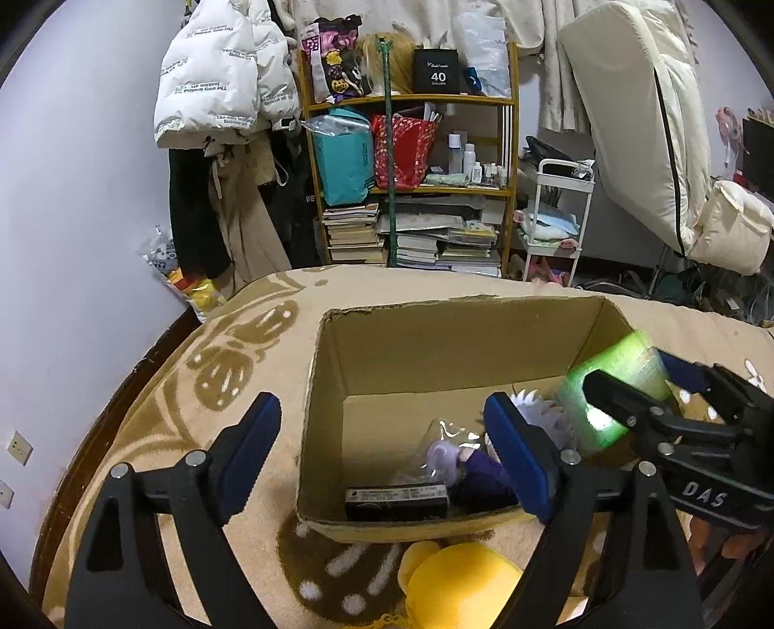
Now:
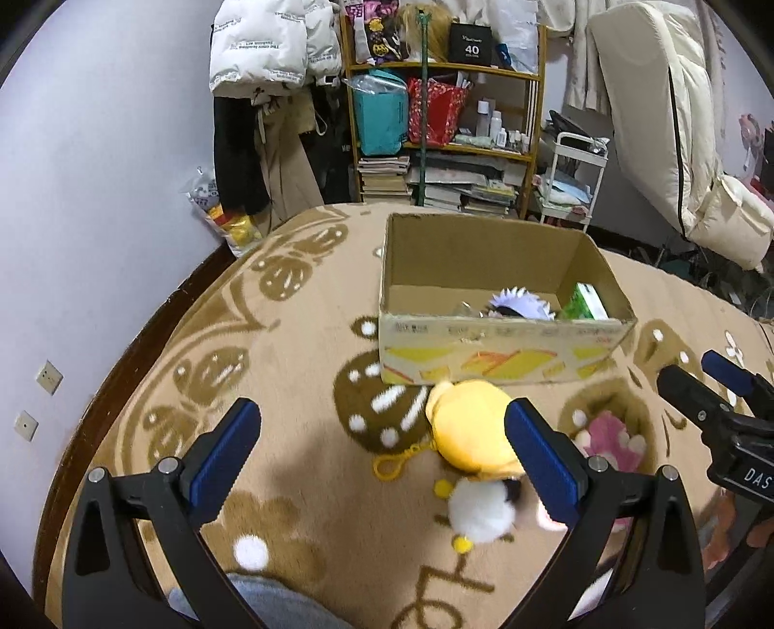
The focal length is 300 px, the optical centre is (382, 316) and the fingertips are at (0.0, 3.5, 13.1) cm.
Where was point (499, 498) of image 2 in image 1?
out of view
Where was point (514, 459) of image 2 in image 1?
out of view
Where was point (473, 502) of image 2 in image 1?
out of view
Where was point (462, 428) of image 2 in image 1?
[446, 612]
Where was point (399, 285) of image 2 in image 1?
[357, 396]
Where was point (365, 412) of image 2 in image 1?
[319, 577]
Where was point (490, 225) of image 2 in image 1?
[468, 308]
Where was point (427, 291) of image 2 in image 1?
[396, 400]
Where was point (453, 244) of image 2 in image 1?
[421, 338]
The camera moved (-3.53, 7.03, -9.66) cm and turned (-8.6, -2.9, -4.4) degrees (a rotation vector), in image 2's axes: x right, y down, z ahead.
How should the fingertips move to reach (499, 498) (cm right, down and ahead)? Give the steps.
Match in image 1: out of view, so can't triangulate
Estimated depth ≈ 19.8 cm
Right of the camera ≈ 9.6 cm
Down from the camera ≈ 14.9 cm
From the fingertips = (right, down, depth) - fingertips = (9.6, 14.9, 19.8) - (0.0, 3.5, 13.1) = (9.6, 11.4, 6.7) cm
If I closed now, would that point be between the fingertips? no
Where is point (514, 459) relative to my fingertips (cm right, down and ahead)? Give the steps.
Match in image 1: out of view, so can't triangulate
Estimated depth ≈ 20.9 cm
Right of the camera ≈ 10.9 cm
Down from the camera ≈ 11.8 cm
From the fingertips = (right, down, depth) - fingertips = (10.9, 11.8, 20.9) - (0.0, 3.5, 13.1) = (10.9, 8.3, 7.8) cm
If I closed now, would that point be between the fingertips? no
